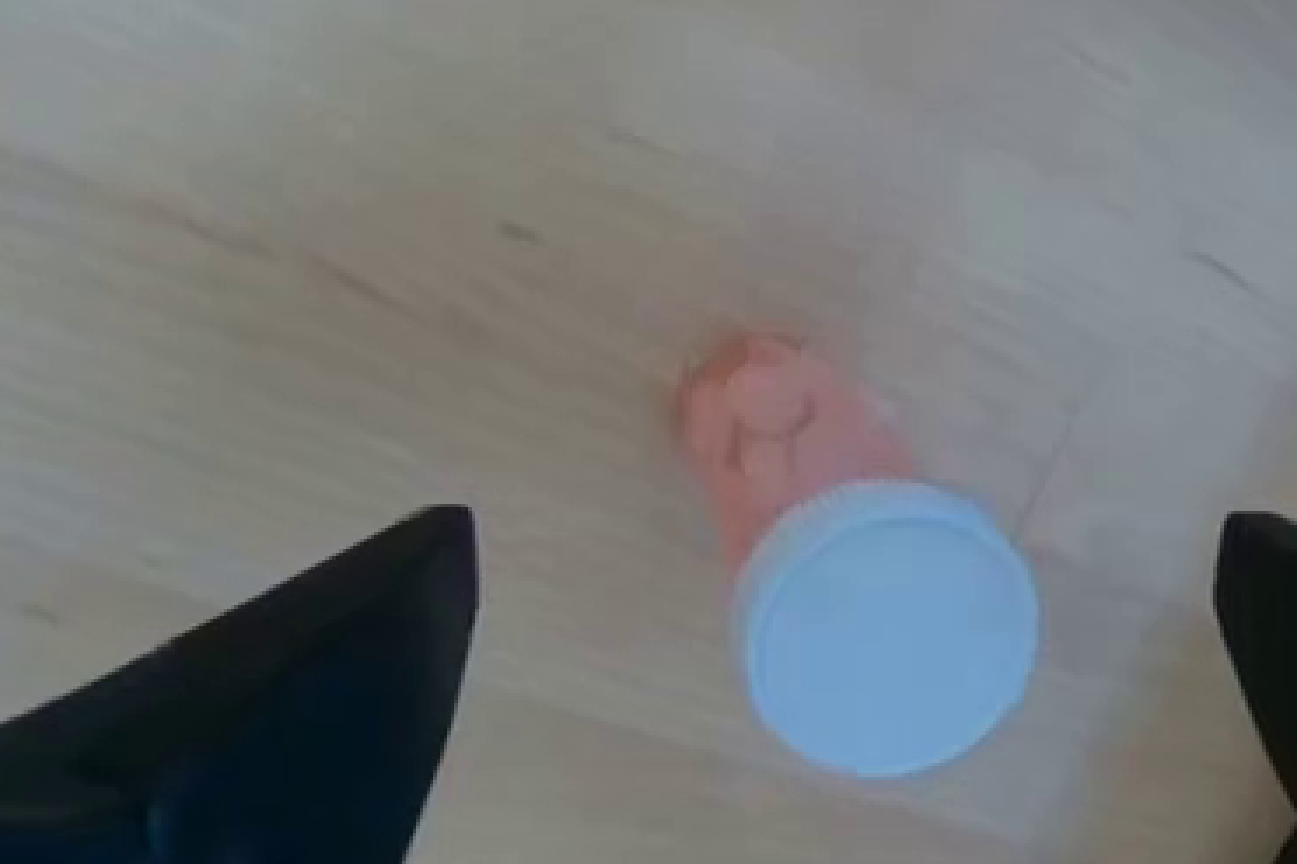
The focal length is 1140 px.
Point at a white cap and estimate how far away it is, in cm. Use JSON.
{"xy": [889, 599], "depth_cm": 9.5}
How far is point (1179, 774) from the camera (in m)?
0.18
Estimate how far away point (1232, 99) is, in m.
0.15
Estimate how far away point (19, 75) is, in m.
0.13
